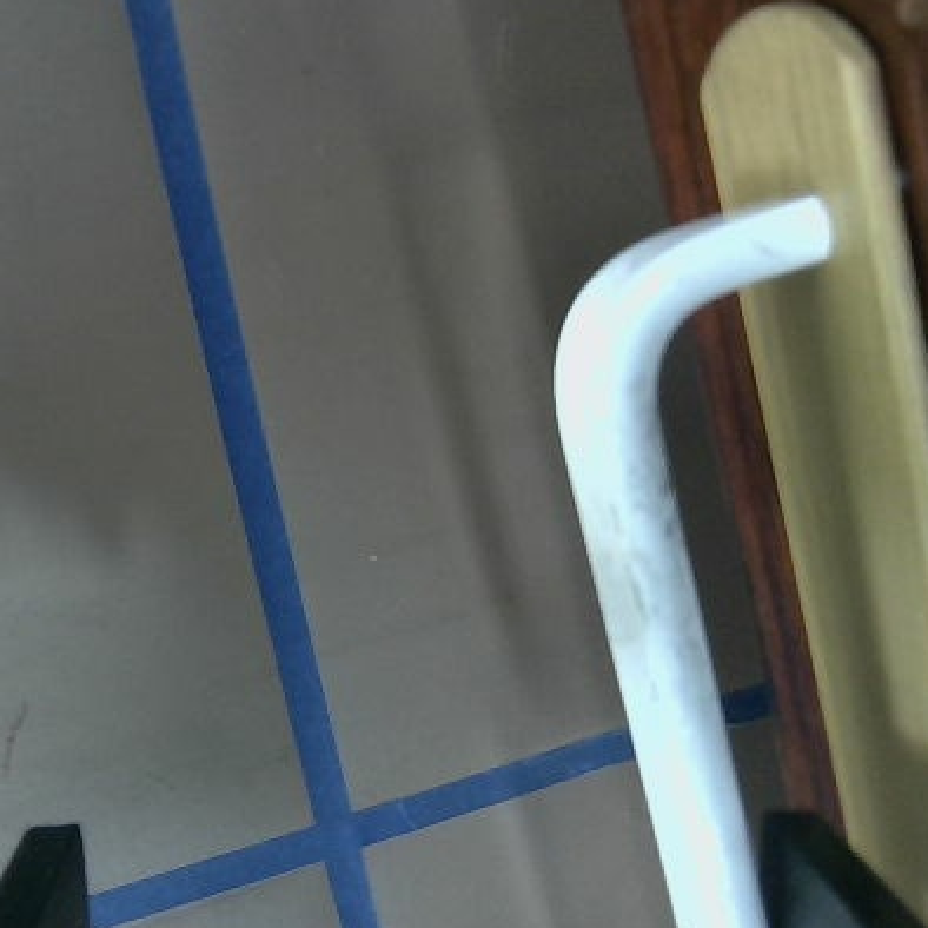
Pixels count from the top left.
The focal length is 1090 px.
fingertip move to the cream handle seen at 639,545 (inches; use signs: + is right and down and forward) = 1, -2, 0
